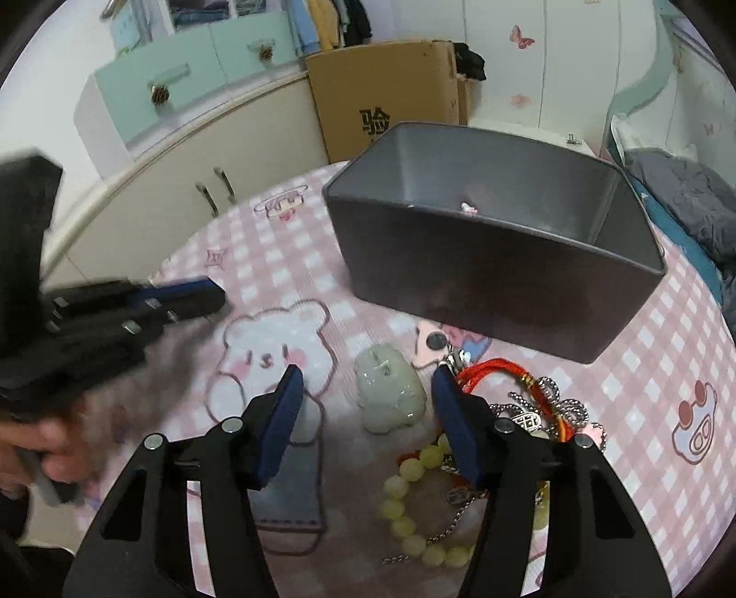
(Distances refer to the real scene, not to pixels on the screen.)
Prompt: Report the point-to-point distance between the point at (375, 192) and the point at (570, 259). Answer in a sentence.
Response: Between the point at (375, 192) and the point at (570, 259), the distance is 10.7 cm.

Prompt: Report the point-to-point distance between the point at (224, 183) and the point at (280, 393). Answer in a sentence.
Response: Between the point at (224, 183) and the point at (280, 393), the distance is 72.5 cm.

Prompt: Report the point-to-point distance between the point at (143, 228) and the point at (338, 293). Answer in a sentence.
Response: Between the point at (143, 228) and the point at (338, 293), the distance is 57.4 cm.

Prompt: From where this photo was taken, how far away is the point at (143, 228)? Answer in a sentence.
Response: The point at (143, 228) is at a depth of 46.0 cm.

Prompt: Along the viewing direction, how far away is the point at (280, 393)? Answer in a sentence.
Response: The point at (280, 393) appears at a camera distance of 9.4 cm.

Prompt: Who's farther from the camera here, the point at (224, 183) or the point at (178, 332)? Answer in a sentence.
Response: Of the point at (224, 183) and the point at (178, 332), the one sitting further away is the point at (224, 183).

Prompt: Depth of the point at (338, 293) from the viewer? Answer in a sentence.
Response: From where the picture was taken, the point at (338, 293) is about 16.5 cm away.

